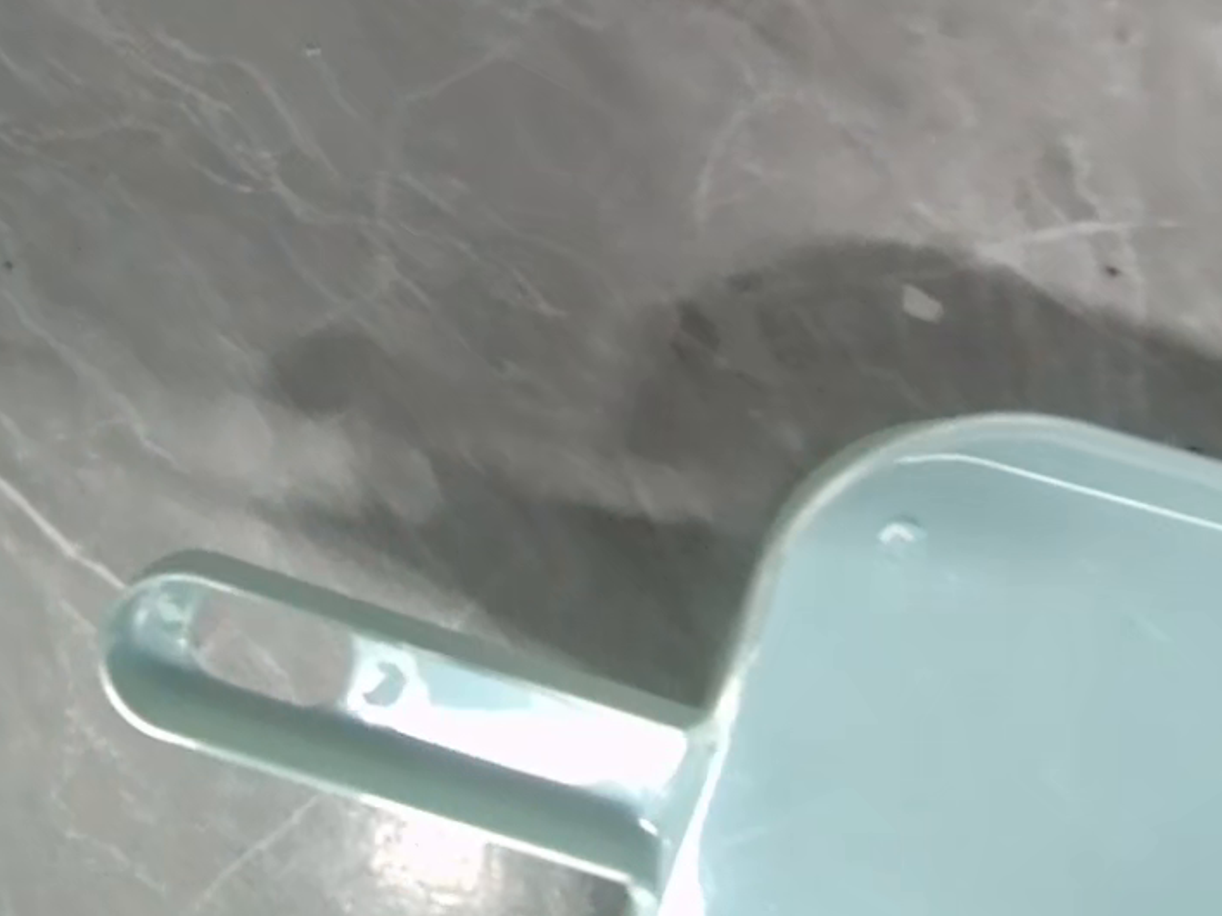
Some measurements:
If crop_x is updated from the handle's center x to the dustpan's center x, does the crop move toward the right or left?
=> right
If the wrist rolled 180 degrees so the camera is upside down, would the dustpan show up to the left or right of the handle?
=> left
